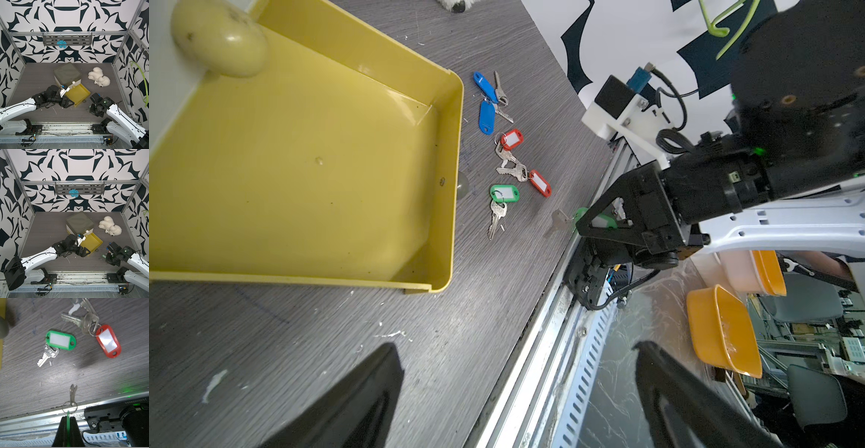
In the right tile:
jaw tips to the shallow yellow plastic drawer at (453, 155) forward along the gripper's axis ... 177 mm
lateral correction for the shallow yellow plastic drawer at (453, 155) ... left
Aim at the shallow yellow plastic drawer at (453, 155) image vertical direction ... up
